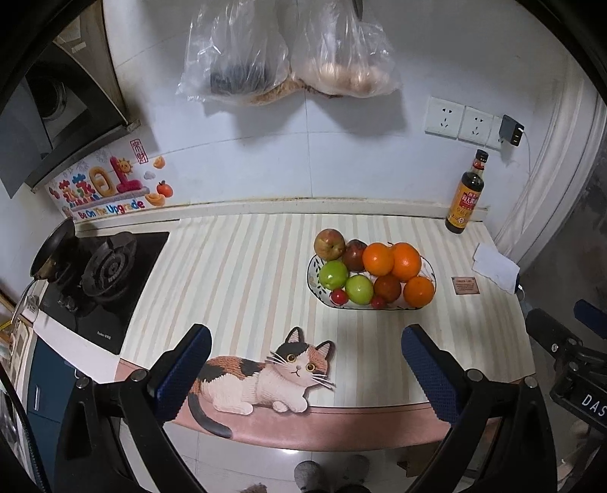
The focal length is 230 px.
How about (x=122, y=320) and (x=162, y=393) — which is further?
(x=122, y=320)

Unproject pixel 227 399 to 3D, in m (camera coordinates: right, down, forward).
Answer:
(-0.142, 0.254, 0.345)

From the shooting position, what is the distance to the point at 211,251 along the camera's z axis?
22.24 inches

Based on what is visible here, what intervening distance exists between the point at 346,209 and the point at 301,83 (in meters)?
0.347

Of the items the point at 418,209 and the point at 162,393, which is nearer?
the point at 162,393

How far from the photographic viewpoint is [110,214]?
673 mm

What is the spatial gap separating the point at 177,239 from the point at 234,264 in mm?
225

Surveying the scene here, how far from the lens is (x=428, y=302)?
0.387 m

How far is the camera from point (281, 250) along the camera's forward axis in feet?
1.817

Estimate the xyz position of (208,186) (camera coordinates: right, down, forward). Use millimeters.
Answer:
(-272, -197, 585)

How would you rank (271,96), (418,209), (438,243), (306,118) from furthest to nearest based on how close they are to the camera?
(418,209) > (438,243) > (306,118) > (271,96)

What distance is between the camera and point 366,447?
280 mm

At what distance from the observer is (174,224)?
0.645m

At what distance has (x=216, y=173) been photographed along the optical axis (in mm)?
548

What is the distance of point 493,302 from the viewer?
41.4cm

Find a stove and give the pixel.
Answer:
(102, 280)

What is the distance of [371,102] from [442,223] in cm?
38.8

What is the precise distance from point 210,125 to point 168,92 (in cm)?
14.1
